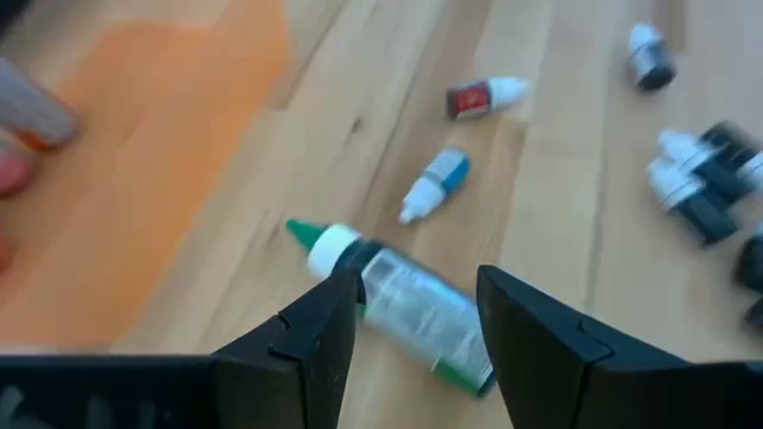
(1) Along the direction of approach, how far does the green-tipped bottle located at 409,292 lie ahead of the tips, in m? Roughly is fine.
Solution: around 0.04 m
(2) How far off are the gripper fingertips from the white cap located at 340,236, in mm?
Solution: around 76 mm
